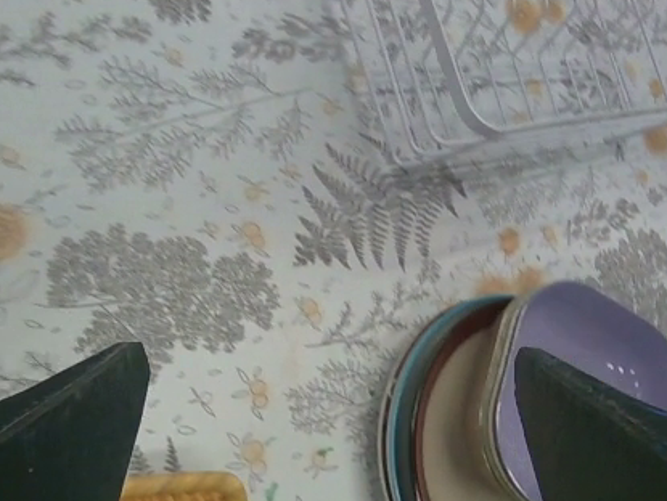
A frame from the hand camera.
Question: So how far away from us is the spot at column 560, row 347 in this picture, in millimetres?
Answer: 419 millimetres

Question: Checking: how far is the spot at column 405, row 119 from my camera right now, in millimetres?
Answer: 469 millimetres

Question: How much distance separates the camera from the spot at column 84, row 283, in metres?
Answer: 0.340 metres

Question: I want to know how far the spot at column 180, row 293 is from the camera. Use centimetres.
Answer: 36.3 centimetres

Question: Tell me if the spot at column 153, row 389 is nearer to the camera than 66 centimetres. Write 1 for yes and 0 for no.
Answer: 1

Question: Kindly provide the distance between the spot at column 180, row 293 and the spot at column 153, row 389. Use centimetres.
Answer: 5.7 centimetres

